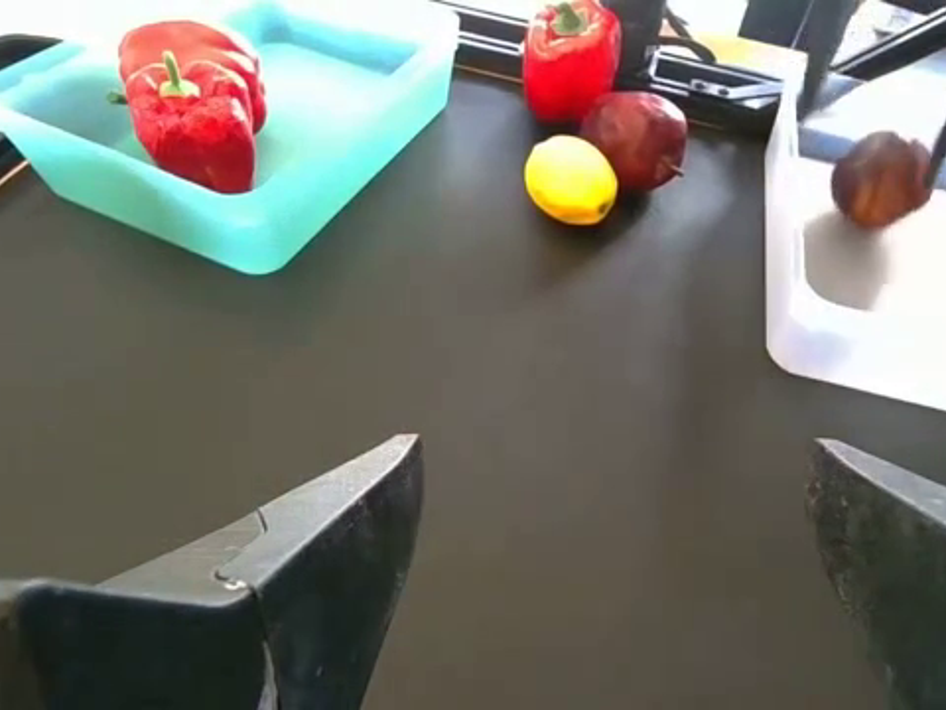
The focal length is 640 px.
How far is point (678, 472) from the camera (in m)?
0.331
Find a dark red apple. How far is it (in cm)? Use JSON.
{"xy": [883, 178], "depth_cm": 42.3}
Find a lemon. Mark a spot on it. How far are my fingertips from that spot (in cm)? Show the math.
Where the fingertips would meet: pixel (601, 472), depth ≈ 11.0 cm
Lemon: pixel (570, 178), depth ≈ 41.0 cm
Ahead = object depth - fingertip depth = 41.0 - 11.0 = 30.0 cm
Right of the fingertips ≈ 0.8 cm
Down from the fingertips ≈ -13.6 cm
Total distance = sqrt(ahead^2 + right^2 + down^2) = sqrt(30.0^2 + 0.8^2 + (-13.6)^2) = 32.9 cm
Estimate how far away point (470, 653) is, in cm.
26.4
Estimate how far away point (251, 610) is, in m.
0.063
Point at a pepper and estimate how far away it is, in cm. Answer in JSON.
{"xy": [570, 56], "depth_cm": 47.1}
